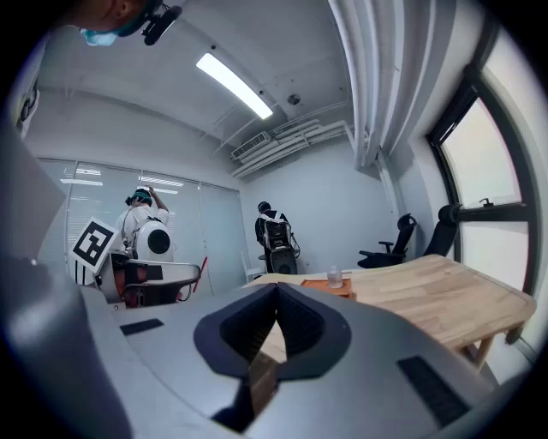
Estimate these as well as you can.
[request] what is distance of pixel (279, 155) to the camera
Roughly is fine. Answer in a sentence.
[reply] The distance from the camera to pixel (279, 155) comes out to 2.5m.
[request] i need the depth for pixel (199, 110)
Roughly is fine. Answer in a sentence.
[reply] Relative to the camera, pixel (199, 110) sits at a depth of 1.7m.
[request] So is pixel (215, 238) further from the camera than 3.7m, would you say? (yes/no)
[reply] No
[request] What distance separates pixel (235, 148) from the camera? Roughly is fine. Answer in a sentence.
[reply] The distance from the camera to pixel (235, 148) is 3.1m.
[request] What's the depth of pixel (212, 256) in this frame? Roughly is fine. Answer in a sentence.
[reply] Along the camera's viewing axis, pixel (212, 256) is 2.3m out.
